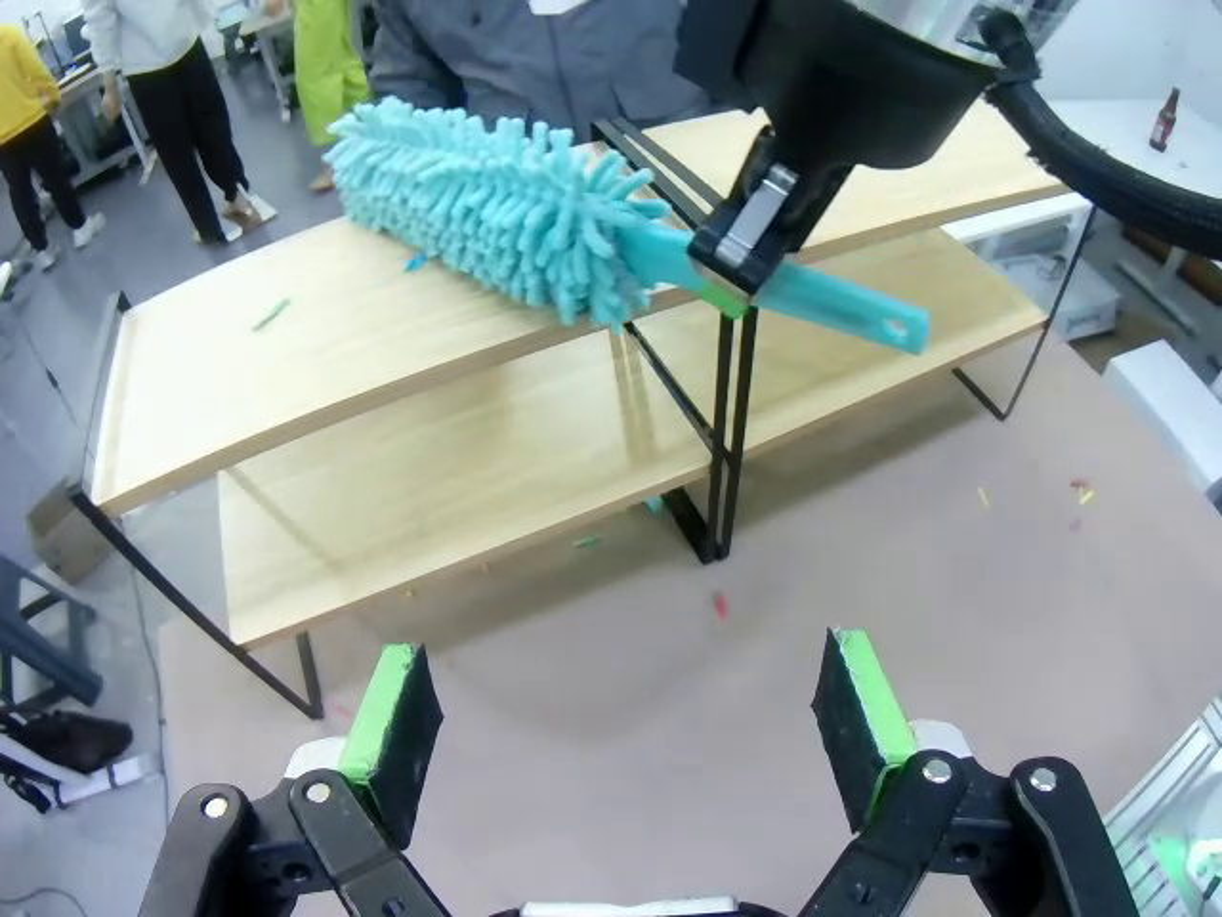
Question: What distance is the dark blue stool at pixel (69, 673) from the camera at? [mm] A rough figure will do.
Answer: 1243 mm

